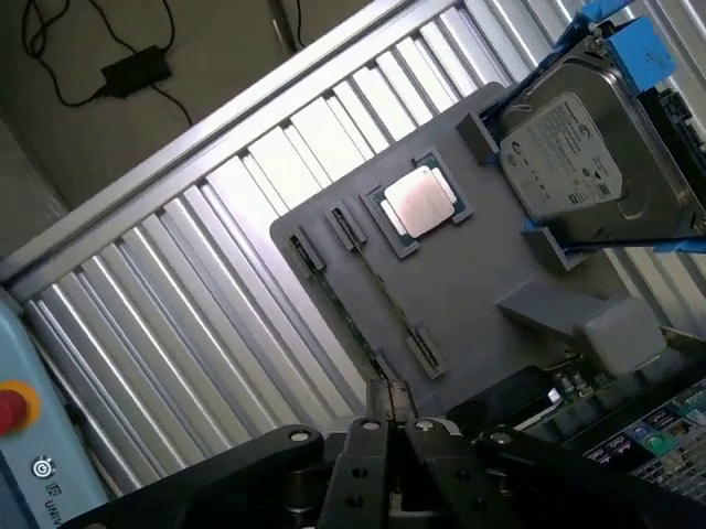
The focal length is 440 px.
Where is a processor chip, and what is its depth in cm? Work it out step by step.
Pixel: (420, 201)
Endpoints: (389, 220), (447, 184)
Size in pixels = √((447 − 389)² + (220 − 184)²) = 68 px
True size ≈ 5.0 cm
Depth = focal length × true size ÷ size in pixels = 440 × 5.0 ÷ 68 = 32.4 cm
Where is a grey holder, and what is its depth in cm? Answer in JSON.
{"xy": [616, 330], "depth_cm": 19.2}
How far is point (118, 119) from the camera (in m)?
1.174
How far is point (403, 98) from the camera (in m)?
0.332
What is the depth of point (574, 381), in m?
0.266
